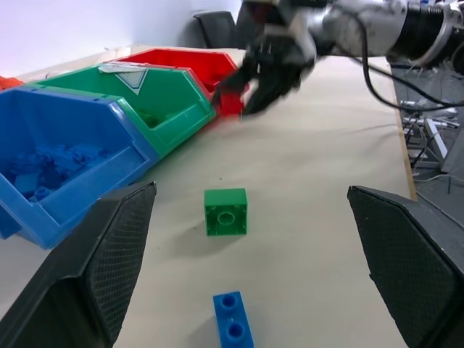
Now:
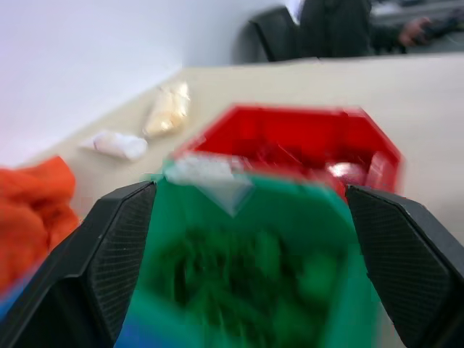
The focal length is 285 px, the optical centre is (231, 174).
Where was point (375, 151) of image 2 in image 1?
hidden
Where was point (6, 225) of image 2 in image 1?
out of view
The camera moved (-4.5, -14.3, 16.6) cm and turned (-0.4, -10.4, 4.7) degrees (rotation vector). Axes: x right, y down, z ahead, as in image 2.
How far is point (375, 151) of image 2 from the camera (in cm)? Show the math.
Same point in image 1: hidden, so can't triangulate
Estimated depth ≈ 26.7 cm
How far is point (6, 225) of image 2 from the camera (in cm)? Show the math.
Same point in image 1: out of view, so can't triangulate
Estimated depth ≈ 24.4 cm
